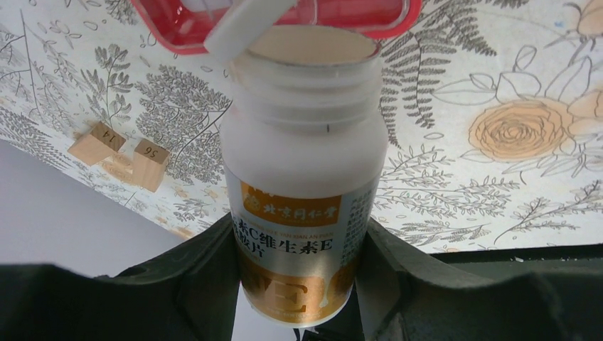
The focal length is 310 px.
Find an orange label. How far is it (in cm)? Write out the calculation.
Position in the image: (285, 211)
Opposite edges: (243, 200), (338, 214)
Size in pixels = √((338 - 243)² + (214 - 200)²) = 96 px
Real size ≈ 2.6 cm
Distance = focal length × real size / size in pixels = 310 × 2.6 / 96 = 8.4 cm
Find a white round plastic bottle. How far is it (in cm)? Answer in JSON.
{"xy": [304, 133], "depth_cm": 7.1}
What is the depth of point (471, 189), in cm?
18.3
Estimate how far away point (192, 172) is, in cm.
28.2
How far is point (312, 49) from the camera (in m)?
0.07
